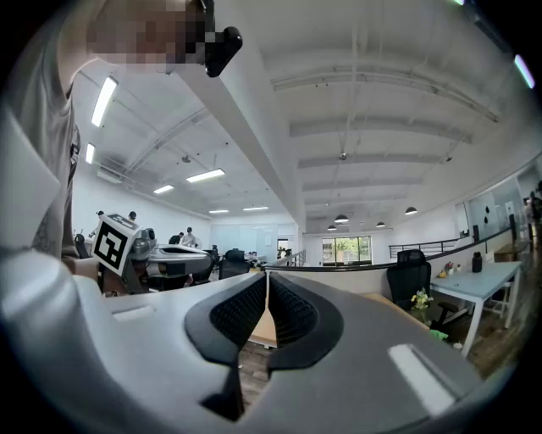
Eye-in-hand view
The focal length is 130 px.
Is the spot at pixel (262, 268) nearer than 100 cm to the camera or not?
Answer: No.
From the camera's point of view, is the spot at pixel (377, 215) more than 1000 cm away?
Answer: No.
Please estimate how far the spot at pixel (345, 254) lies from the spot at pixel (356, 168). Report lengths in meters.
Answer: Around 4.632 m.
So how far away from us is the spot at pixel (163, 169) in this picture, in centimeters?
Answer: Around 389.1 cm.
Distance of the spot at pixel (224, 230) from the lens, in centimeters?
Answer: Around 673.5 cm.
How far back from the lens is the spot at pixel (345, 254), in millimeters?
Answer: Around 6203 mm.
